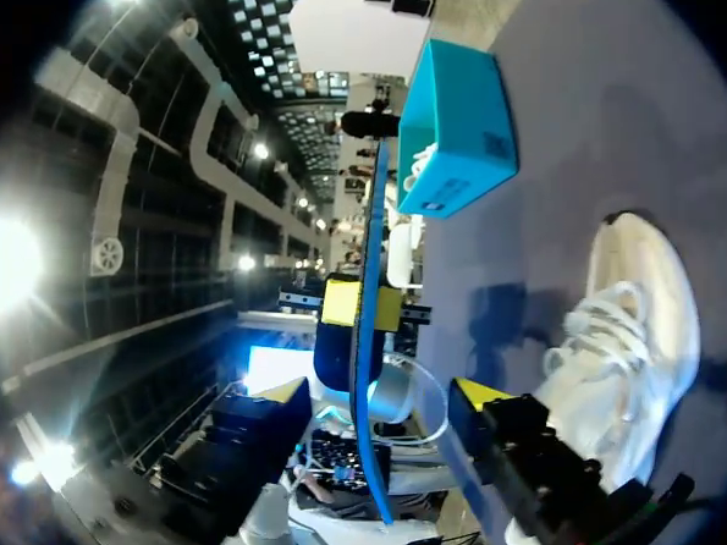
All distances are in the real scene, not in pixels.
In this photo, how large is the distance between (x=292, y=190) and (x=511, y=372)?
8586 millimetres

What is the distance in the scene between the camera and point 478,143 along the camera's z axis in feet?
1.082

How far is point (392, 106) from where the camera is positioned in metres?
5.523

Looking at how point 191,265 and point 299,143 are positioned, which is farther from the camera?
point 299,143

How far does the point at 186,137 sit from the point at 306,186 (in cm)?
441.4

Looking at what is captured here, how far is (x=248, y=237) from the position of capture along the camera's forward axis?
23.608 feet

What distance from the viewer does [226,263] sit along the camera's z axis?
20.937ft

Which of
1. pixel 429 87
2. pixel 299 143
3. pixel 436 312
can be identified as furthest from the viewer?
pixel 299 143

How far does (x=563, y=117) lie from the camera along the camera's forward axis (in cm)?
20.7

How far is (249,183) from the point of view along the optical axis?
6.887 metres

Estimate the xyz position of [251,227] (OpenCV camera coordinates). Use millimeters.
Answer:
(-3426, -1377, 7235)

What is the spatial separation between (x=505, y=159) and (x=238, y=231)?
7.504m

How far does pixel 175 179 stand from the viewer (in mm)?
4218

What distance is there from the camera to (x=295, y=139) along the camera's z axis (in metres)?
7.512

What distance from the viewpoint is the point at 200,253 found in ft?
17.779

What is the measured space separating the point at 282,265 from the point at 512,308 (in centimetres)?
778.7

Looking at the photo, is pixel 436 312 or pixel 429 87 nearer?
pixel 429 87

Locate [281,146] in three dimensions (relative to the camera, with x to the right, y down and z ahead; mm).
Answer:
(-2820, -4295, 7682)

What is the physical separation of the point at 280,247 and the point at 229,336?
313.4 centimetres

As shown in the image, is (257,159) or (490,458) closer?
(490,458)

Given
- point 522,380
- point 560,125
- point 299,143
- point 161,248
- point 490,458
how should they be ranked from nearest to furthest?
point 490,458 → point 560,125 → point 522,380 → point 161,248 → point 299,143

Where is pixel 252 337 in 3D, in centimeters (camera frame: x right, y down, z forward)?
(-331.1, 188.3, 693.1)

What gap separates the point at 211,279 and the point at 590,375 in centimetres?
708.4
